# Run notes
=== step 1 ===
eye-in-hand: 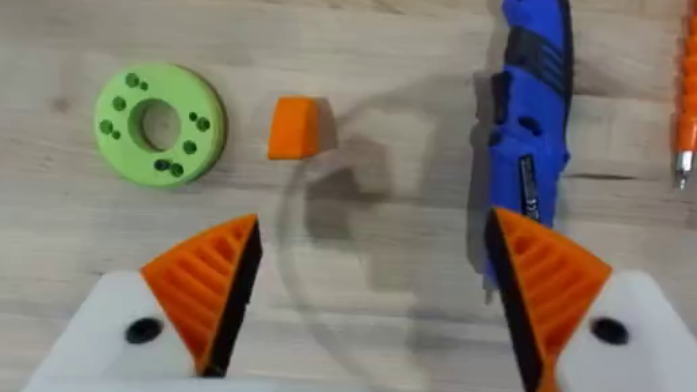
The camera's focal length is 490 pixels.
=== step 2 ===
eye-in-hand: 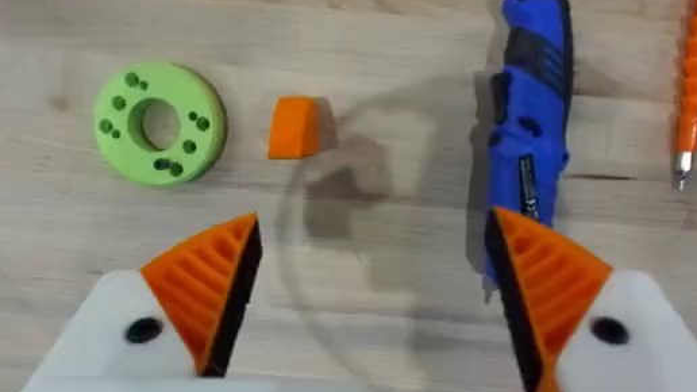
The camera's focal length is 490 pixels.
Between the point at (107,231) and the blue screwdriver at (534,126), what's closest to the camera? the blue screwdriver at (534,126)
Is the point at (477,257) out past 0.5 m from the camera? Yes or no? no
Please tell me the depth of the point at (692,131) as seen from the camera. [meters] 0.343 m
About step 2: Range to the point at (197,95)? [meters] 0.349 m
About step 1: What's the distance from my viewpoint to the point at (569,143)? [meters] 0.360 m
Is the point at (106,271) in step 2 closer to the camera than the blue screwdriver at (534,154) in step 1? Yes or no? no
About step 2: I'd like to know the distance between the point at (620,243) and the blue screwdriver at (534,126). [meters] 0.124 m
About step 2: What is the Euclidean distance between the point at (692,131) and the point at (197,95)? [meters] 0.349 m
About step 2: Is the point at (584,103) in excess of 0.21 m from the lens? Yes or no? yes
